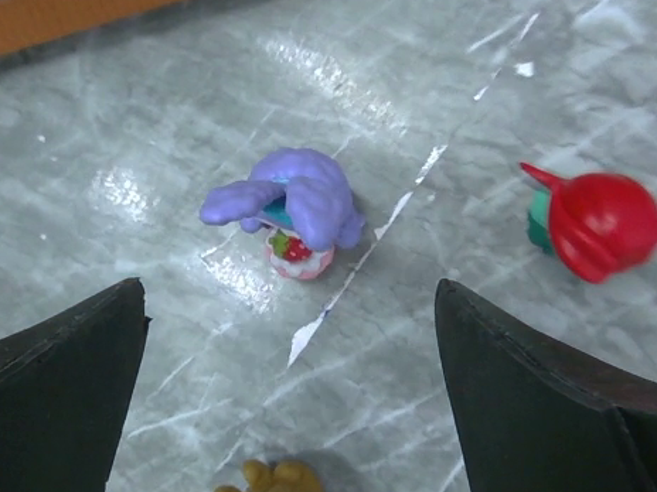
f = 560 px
Which of the spot at (116,149) and the spot at (281,170) is at the front, depth-wise? Tell me briefly.
The spot at (281,170) is nearer.
Give me the depth of the spot at (380,218). Roughly is fine. Tell me briefly.
9 in.
Which has the larger distance to the camera, the spot at (516,453) or the spot at (275,84)? Tell me briefly.
The spot at (275,84), it's more distant.
Find the distance between the spot at (147,127) and the spot at (275,84). Roughly is fine. Tell me briefly.
Approximately 2 in.
What's the distance from my viewpoint to the spot at (370,106)? Roughly is fine. Tell me briefly.
The spot at (370,106) sits about 9 in away.
